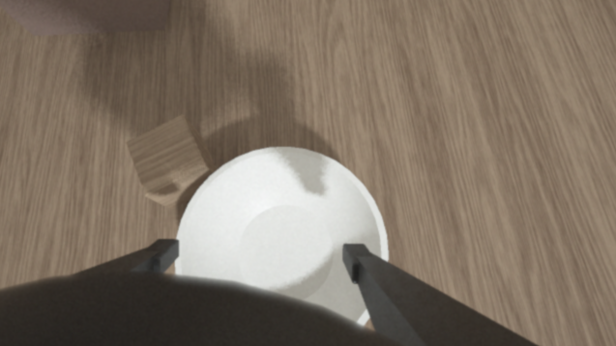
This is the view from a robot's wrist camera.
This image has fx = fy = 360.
Operator: How far would the fingers have to move in a straight line to touch the bowl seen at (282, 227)?
Robot: About 0.052 m.
Operator: How far would the fingers have to move in a straight line to touch the block seen at (171, 161)?
Robot: About 0.072 m.
Operator: How far would the fingers have to move in a straight line to touch the spot at (523, 297)?
Robot: About 0.135 m.
Operator: How far would the fingers have to move in a straight line to touch the spot at (608, 5)?
Robot: About 0.263 m.
Operator: How far would the fingers have to move in a straight line to touch the spot at (454, 184)?
Robot: About 0.119 m.
